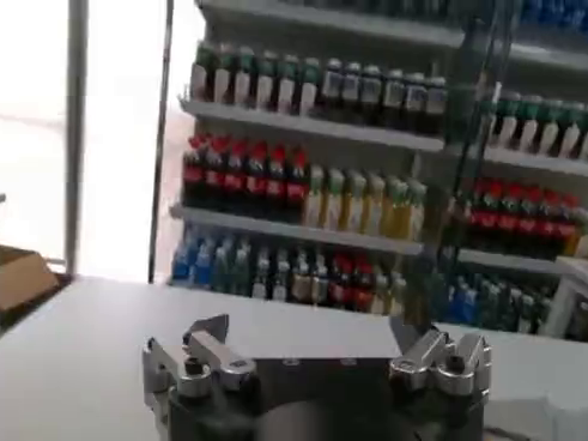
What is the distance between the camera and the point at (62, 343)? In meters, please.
0.441
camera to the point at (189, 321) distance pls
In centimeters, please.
53.1
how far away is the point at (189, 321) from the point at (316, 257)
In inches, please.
40.6
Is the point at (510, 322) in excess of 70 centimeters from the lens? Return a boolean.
True
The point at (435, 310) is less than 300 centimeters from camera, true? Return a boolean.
True
